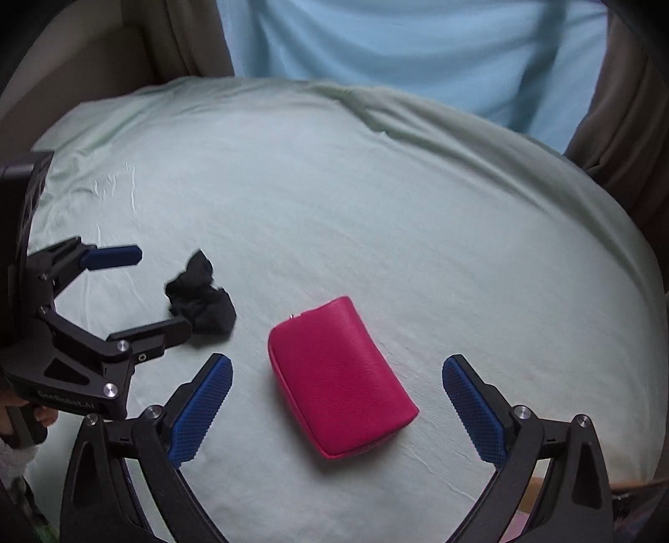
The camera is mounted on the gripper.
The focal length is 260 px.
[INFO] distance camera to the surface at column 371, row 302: 210 millimetres
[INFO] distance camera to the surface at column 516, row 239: 245 millimetres
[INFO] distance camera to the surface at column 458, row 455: 146 millimetres
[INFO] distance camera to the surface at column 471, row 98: 500 millimetres
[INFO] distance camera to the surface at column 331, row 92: 400 millimetres
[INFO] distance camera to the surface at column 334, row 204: 264 millimetres
